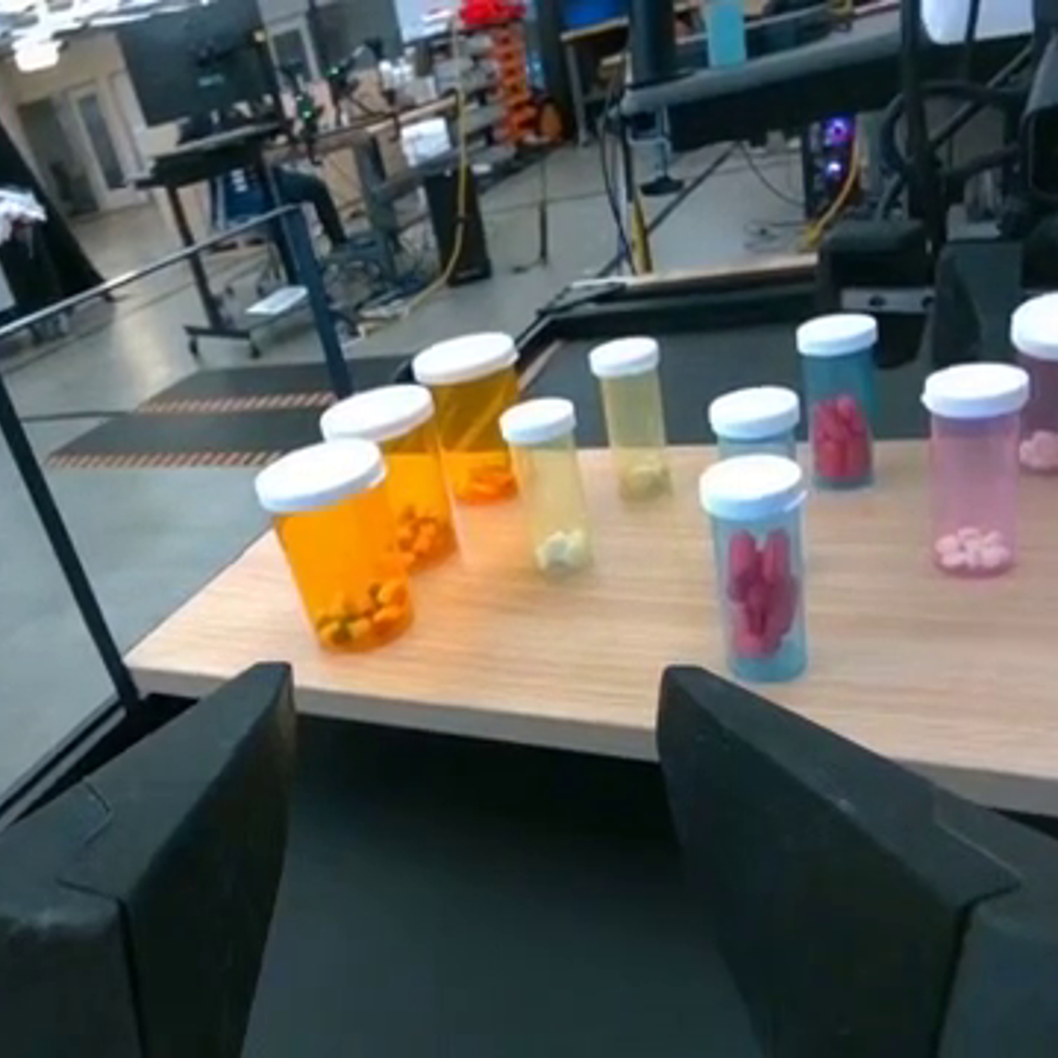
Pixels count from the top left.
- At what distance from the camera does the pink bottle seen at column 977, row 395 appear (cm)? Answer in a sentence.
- The distance from the camera to the pink bottle seen at column 977, row 395 is 26.8 centimeters.
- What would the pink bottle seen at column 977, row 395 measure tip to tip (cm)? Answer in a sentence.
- Measured end to end, the pink bottle seen at column 977, row 395 is approximately 6.4 centimeters.
